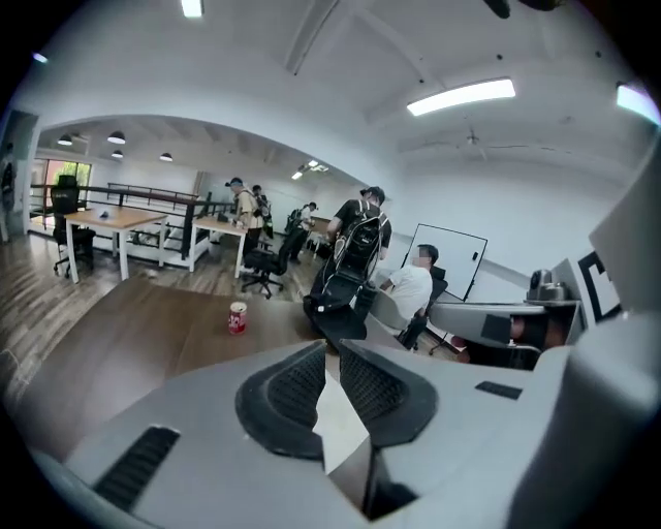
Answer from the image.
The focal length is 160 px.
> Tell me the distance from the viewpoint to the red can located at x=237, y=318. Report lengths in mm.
414 millimetres
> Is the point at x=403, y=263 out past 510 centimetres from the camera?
no
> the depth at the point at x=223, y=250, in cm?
300.8 centimetres
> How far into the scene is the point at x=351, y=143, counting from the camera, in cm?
231.1 centimetres
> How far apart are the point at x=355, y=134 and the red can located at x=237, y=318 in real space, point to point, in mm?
3154 millimetres
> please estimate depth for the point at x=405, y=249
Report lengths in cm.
288.8 centimetres
